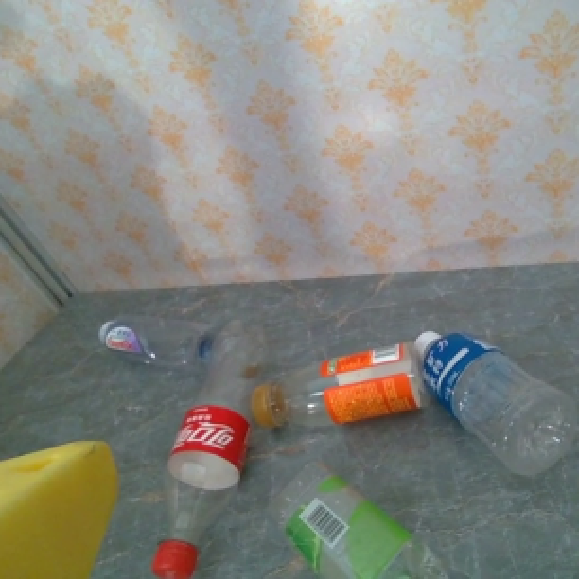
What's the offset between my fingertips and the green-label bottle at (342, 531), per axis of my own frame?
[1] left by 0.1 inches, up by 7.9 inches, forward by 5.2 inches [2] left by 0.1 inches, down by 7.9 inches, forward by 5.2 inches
[2]
